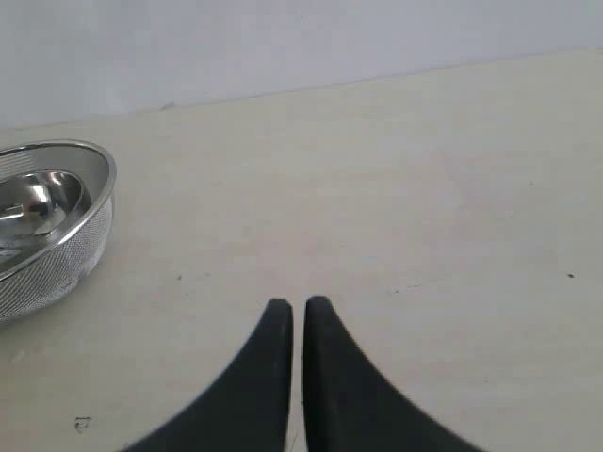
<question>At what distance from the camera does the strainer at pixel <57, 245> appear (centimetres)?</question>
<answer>31.5</answer>
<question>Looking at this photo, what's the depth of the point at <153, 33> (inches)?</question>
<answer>23.9</answer>
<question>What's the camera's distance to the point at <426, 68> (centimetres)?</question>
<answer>63.6</answer>
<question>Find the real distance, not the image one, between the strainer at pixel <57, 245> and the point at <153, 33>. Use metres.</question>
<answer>0.386</answer>
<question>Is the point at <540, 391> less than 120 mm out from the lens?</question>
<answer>No.</answer>
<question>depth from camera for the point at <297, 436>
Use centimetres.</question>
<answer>25.7</answer>
